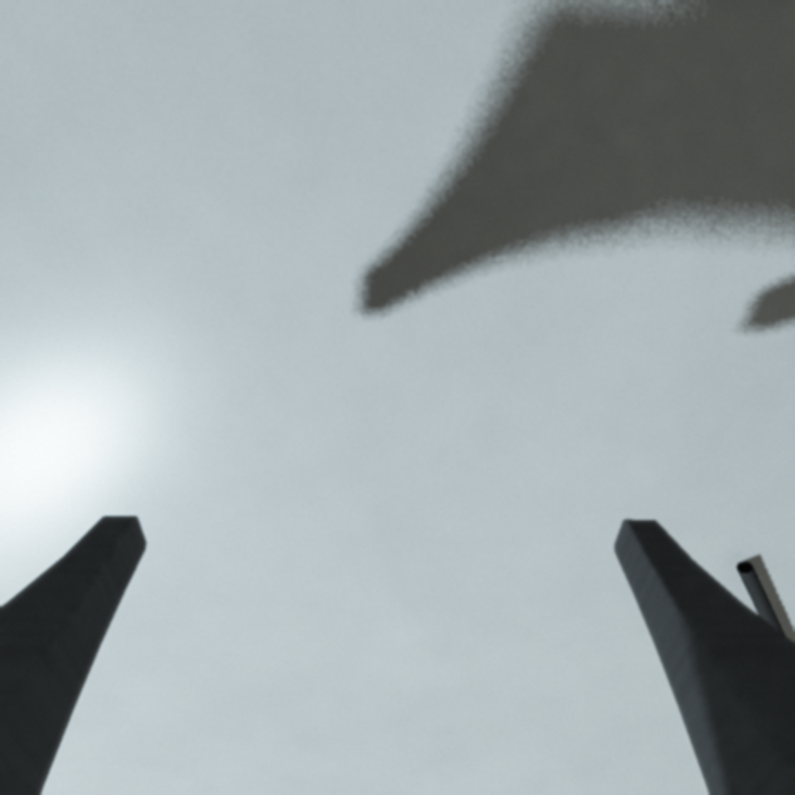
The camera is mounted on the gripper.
### You're trying to reach pixel [467, 596]. Move left or right?
right

### distance from fingertips to pixel [244, 554]?
about 77 millimetres

### Given the gripper's current pointing direction, how far ahead of the fingertips is pixel [467, 596]?
about 36 millimetres

### I need the distance between the fingertips and pixel [298, 486].
about 55 millimetres

